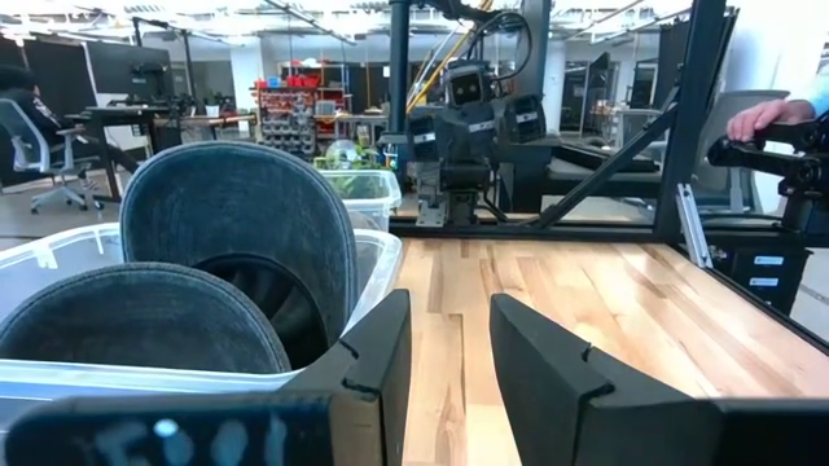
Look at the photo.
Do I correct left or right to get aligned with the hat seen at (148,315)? Left.
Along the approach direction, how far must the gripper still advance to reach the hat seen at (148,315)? 2.6 in.
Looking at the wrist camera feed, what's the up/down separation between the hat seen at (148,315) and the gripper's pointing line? Down 1.6 in.
